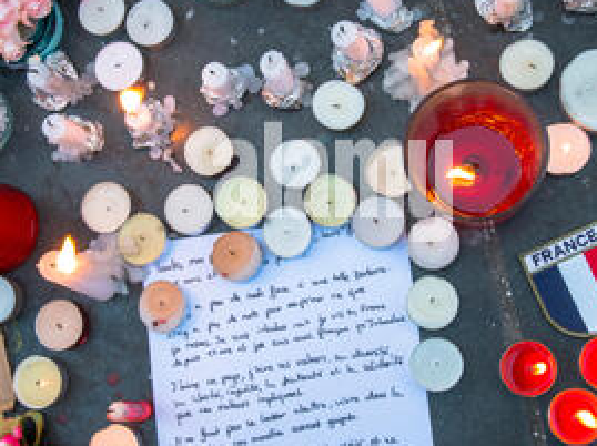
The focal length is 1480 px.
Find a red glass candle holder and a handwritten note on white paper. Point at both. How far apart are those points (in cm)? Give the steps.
Red glass candle holder: pixel (476, 151), depth ≈ 105.8 cm
Handwritten note on white paper: pixel (298, 440), depth ≈ 106.9 cm
Gap in the image plane ≈ 24.4 cm
Depth gap = 106.9 - 105.8 = 1.1 cm
Total distance = sqrt(gap in the image plane^2 + depth gap^2) = sqrt(24.4^2 + 1.1^2) = 24.4 cm
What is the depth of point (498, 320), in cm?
105.7
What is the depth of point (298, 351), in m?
1.077
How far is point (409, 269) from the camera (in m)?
1.071
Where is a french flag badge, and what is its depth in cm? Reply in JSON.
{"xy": [580, 280], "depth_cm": 104.6}
